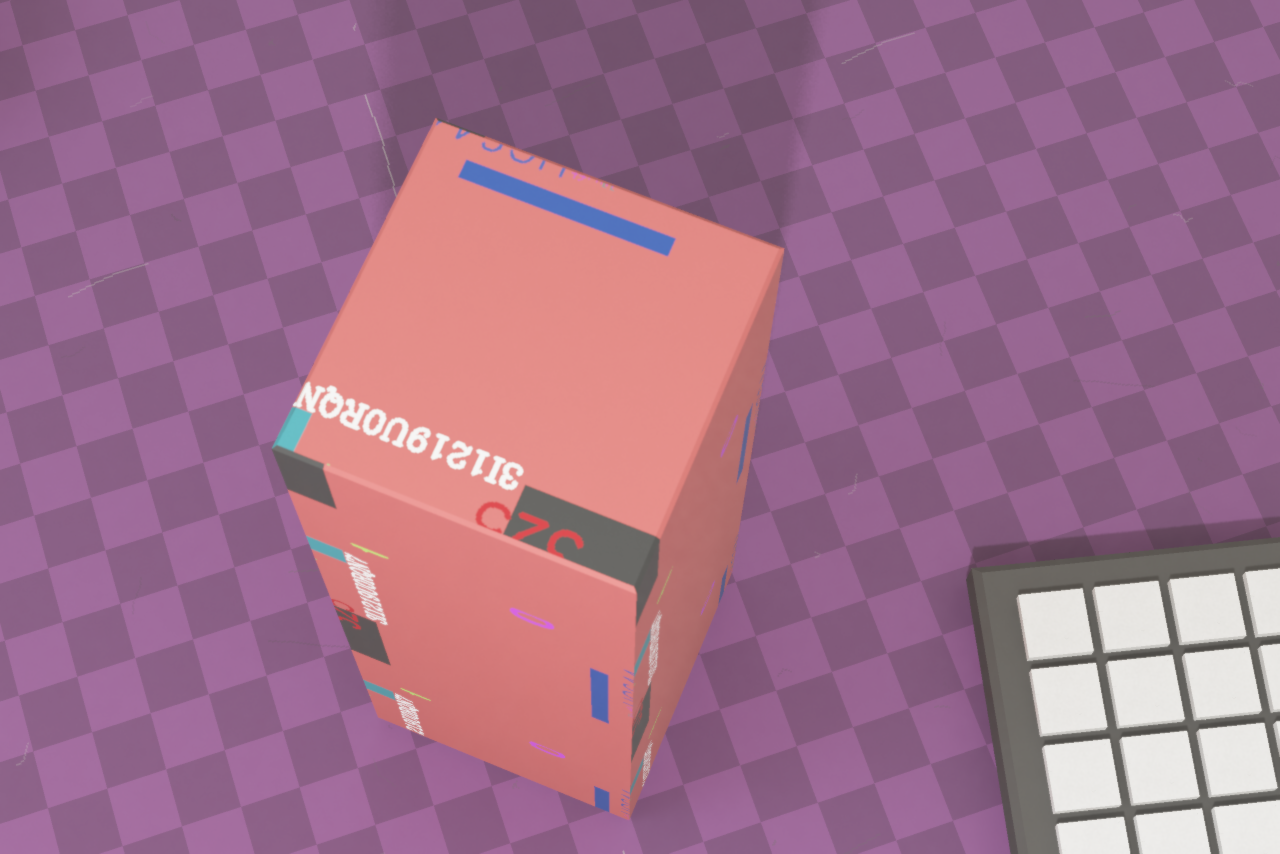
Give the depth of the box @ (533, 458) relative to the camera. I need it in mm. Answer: roughly 402 millimetres
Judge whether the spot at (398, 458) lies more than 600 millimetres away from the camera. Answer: no
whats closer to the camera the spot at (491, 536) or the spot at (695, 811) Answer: the spot at (491, 536)
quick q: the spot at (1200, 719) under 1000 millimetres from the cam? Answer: yes
